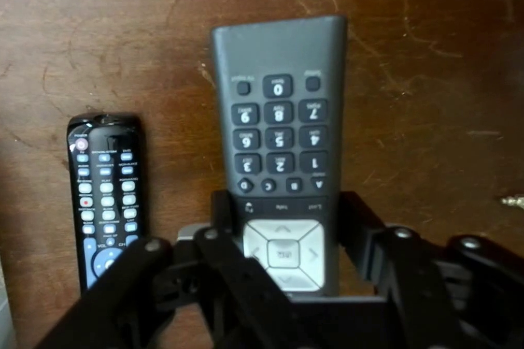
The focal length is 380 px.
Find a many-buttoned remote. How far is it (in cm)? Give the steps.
Pixel: (279, 58)
Edge pixels: (224, 155), (340, 155)
Size in pixels = 340 − 224 = 116 px
Physical size ≈ 4.5 cm
Depth = focal length × physical size ÷ size in pixels = 380 × 4.5 ÷ 116 = 14.7 cm
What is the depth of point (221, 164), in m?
0.30
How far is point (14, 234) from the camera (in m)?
0.29
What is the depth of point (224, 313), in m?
0.10
